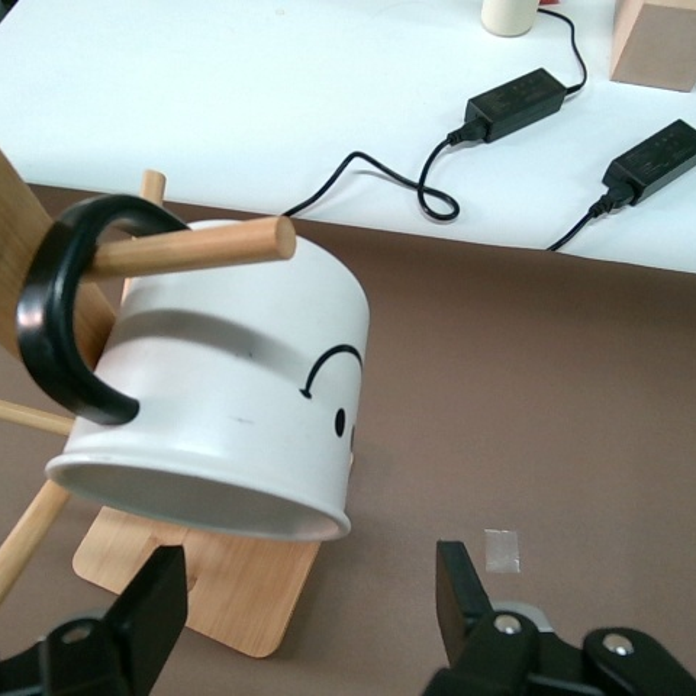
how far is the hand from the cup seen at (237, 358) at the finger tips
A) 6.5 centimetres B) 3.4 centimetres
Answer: A) 6.5 centimetres
